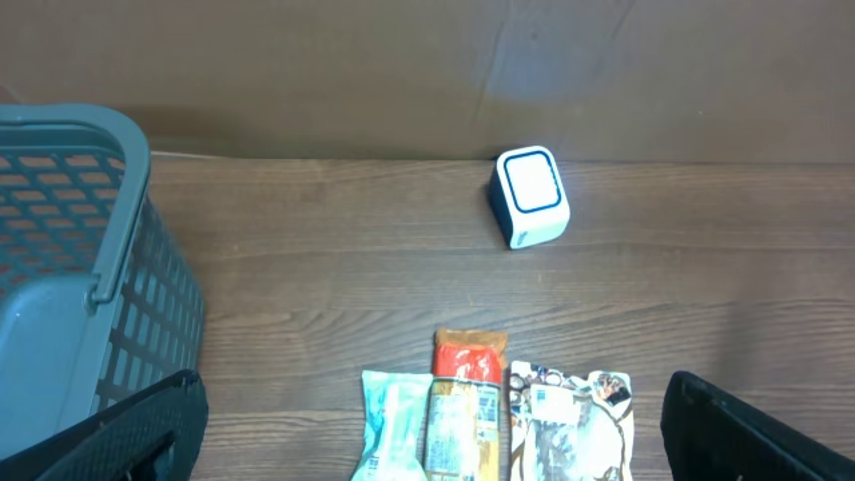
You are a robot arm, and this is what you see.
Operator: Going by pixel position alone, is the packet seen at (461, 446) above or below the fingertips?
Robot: below
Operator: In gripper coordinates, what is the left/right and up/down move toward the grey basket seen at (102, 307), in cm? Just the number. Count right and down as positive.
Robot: -22.8, +10.0
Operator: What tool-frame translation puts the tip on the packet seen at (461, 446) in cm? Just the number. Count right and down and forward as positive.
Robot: +3.5, +34.4, +26.1
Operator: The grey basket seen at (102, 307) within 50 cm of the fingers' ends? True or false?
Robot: true
